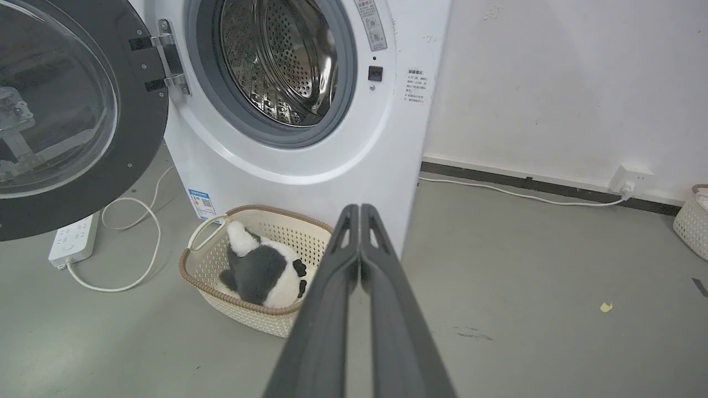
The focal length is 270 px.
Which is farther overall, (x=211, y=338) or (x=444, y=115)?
(x=444, y=115)

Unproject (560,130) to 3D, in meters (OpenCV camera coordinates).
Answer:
(0.671, -0.211, 0.864)

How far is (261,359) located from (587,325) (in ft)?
2.38

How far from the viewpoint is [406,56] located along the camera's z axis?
1.287ft

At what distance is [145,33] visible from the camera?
1.557 feet

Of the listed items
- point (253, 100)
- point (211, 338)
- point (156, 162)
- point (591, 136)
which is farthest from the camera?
point (156, 162)

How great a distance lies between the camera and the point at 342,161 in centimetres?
55.1

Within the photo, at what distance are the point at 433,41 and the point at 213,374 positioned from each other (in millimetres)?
688

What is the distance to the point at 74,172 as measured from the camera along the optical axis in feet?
1.35

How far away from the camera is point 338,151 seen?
54.1 centimetres

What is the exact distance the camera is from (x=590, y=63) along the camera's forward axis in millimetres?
740

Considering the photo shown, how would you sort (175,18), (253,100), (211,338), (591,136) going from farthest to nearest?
(591,136) → (253,100) → (211,338) → (175,18)

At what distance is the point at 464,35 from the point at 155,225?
3.612 feet

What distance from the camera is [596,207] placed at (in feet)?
3.06

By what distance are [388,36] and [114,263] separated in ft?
2.87

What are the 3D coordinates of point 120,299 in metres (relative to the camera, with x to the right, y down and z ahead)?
(-0.557, 0.249, 0.632)

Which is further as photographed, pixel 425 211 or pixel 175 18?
pixel 425 211

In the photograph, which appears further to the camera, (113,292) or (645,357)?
(113,292)

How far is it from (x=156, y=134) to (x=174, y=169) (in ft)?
2.07

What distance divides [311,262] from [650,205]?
1176mm

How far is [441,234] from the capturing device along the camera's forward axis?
0.83 metres

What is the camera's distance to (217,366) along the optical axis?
52.5 centimetres

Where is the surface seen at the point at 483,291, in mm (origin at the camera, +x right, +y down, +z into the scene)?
(327, 239, 677)
